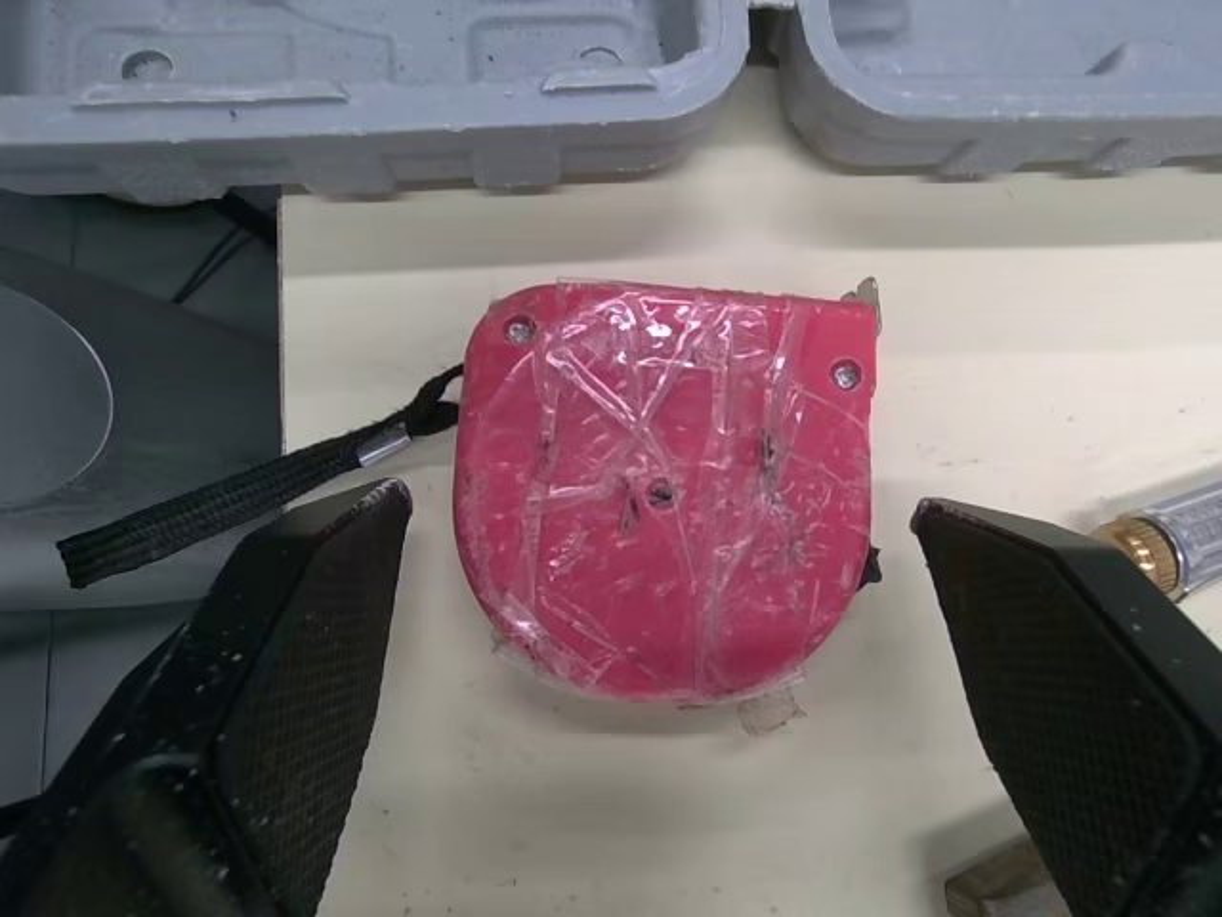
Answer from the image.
Input: The red tape measure at (667, 537): how wide in cm? Round it. Say it as you would aloud.
Output: five centimetres
Input: What is the depth value of the red tape measure at (667, 537) in cm? Round it. Say it as you would aloud.
Output: nine centimetres
